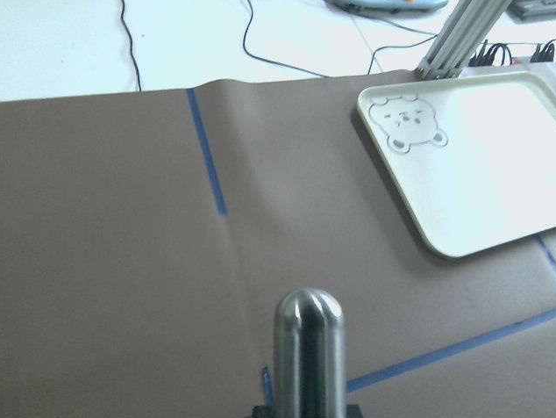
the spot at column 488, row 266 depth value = 494 millimetres
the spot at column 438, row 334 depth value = 434 millimetres
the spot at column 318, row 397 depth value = 123 millimetres
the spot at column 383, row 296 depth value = 444 millimetres
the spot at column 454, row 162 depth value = 570 millimetres
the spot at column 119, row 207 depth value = 434 millimetres
